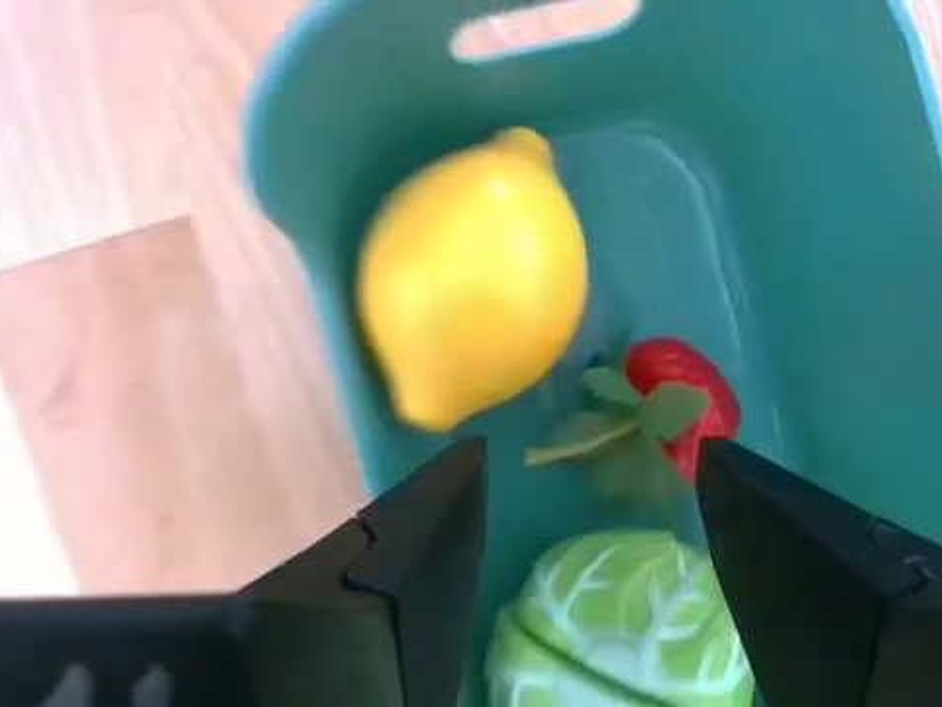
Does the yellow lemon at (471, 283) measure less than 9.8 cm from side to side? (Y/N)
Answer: Y
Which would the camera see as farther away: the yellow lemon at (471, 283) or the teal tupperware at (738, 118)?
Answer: the teal tupperware
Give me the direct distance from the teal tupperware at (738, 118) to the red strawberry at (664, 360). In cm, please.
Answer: approx. 5.3 cm
